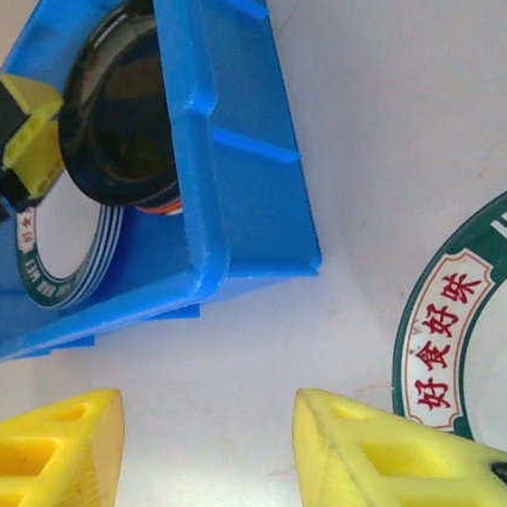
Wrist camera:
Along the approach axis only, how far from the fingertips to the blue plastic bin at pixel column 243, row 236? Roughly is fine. ~118 mm
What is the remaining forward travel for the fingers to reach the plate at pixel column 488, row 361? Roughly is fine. ~75 mm
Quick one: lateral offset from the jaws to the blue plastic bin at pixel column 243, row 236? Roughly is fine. 16 mm to the right
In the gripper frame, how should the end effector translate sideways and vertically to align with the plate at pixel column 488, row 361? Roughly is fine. 111 mm to the right, 51 mm down
